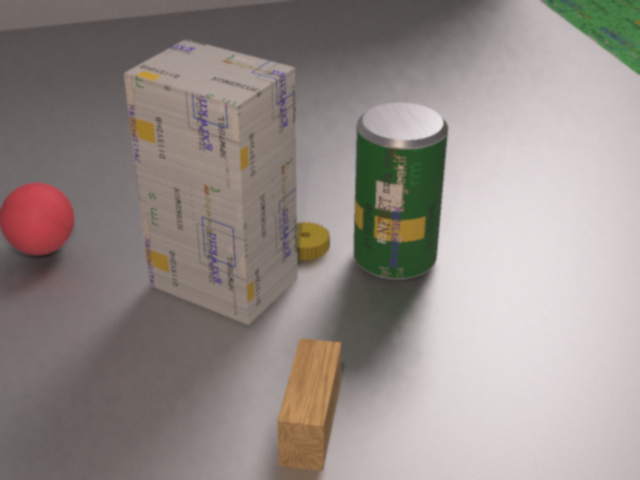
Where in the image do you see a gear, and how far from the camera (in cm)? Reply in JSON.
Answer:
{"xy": [312, 241], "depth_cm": 76.5}

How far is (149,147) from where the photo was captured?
65.9 cm

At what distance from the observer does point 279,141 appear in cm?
65.6

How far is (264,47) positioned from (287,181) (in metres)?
0.47

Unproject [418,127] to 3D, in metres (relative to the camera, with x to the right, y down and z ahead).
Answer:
(0.070, -0.080, 0.689)

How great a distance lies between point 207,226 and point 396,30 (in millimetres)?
567

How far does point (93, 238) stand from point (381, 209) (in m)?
0.24

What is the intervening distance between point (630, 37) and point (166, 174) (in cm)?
244.5

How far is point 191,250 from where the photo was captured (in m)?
0.69

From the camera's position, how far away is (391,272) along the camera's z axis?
0.73 m

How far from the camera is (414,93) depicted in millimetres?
1012

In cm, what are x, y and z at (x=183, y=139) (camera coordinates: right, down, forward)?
(-9.0, -6.6, 63.7)

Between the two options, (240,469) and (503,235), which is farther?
(503,235)

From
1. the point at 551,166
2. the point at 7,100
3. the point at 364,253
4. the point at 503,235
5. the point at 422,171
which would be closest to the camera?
the point at 422,171

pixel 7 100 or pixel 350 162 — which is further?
pixel 7 100

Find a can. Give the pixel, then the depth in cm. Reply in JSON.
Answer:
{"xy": [398, 189], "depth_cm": 69.2}

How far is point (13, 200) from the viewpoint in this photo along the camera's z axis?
0.74 meters

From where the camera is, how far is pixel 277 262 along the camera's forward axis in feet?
2.32

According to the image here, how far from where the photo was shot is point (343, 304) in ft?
2.35
